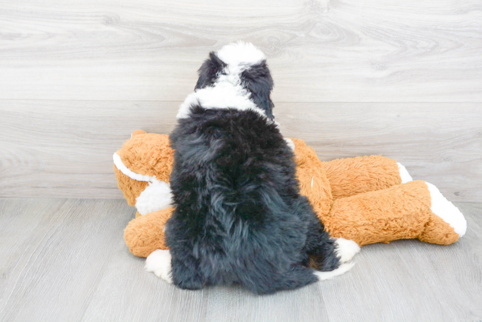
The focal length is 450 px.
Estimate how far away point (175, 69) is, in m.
0.83
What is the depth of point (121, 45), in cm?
82.3
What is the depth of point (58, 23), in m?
0.82
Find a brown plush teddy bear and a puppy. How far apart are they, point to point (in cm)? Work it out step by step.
Brown plush teddy bear: pixel (325, 186), depth ≈ 75.7 cm
Puppy: pixel (240, 190), depth ≈ 62.9 cm
Offset in the image plane ≈ 14.1 cm
Depth offset = 75.7 - 62.9 = 12.8 cm
Total distance = sqrt(offset in the image plane^2 + depth offset^2) = sqrt(14.1^2 + 12.8^2) = 19.0 cm
